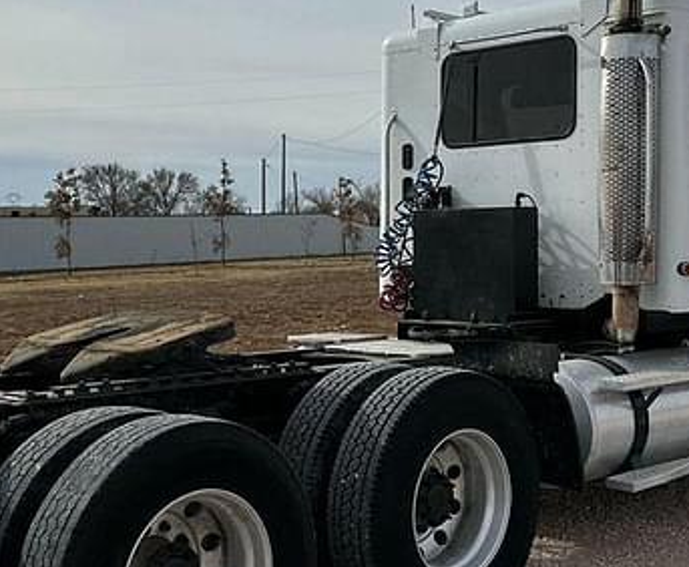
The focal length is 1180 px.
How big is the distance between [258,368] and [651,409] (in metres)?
2.29

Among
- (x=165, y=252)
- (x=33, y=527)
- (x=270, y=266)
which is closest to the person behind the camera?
(x=33, y=527)

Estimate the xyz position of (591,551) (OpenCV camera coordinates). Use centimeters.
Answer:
(129, 140, 621)

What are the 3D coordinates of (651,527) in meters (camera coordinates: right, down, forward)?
(1.73, 1.37, 6.69)

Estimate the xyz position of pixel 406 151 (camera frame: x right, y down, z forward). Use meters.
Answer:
(0.39, -0.84, 7.49)

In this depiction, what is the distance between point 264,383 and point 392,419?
2.40 ft

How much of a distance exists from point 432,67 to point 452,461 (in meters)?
3.01

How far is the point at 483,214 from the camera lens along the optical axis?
22.0 ft

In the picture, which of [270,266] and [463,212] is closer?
[463,212]

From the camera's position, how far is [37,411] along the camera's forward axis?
437cm

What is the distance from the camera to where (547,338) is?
6889 millimetres

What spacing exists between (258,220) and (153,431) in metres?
71.2

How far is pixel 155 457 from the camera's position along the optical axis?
147 inches

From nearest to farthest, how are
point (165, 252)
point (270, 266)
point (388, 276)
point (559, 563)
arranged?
point (559, 563)
point (388, 276)
point (270, 266)
point (165, 252)

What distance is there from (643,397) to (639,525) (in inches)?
33.7

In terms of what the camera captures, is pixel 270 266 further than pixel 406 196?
Yes

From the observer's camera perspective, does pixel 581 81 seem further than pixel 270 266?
No

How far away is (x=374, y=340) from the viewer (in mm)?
6985

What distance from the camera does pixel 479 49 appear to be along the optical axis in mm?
7112

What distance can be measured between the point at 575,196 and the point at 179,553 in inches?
142

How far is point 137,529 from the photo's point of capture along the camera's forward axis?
145 inches

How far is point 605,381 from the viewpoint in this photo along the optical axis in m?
6.06

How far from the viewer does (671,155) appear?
21.3 feet
